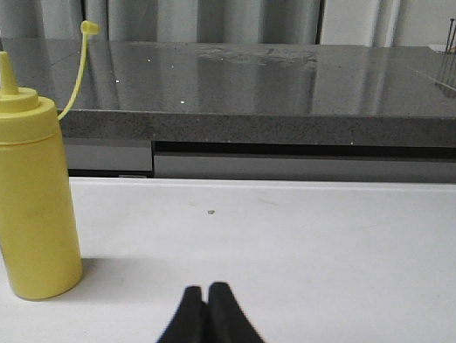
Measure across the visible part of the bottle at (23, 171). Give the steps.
Real size ≈ 20.0 cm
Edge pixels: (3, 52), (45, 298)
Size in pixels = √((45 − 3)² + (298 − 52)²) = 250 px
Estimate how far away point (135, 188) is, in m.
0.570
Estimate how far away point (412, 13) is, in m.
1.059
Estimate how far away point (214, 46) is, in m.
1.024
